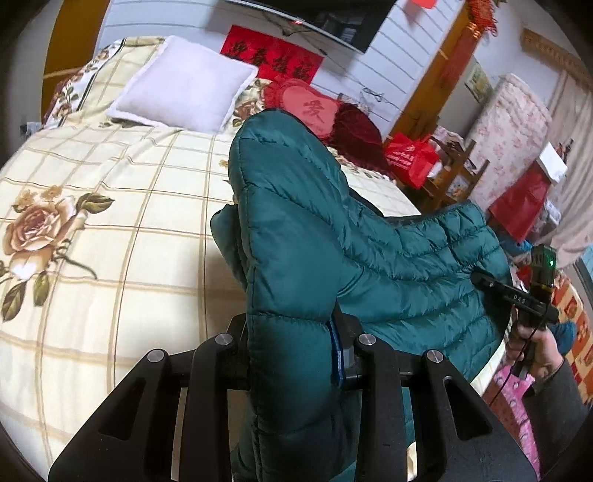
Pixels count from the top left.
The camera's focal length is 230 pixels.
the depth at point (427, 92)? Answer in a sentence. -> Seen from the camera, point (427, 92) lies at a depth of 1075 mm.
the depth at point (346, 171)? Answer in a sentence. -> Seen from the camera, point (346, 171) lies at a depth of 793 mm.
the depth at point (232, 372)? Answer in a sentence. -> Seen from the camera, point (232, 372) lies at a depth of 67 mm.
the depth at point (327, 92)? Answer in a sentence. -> Seen from the camera, point (327, 92) lies at a depth of 1027 mm.
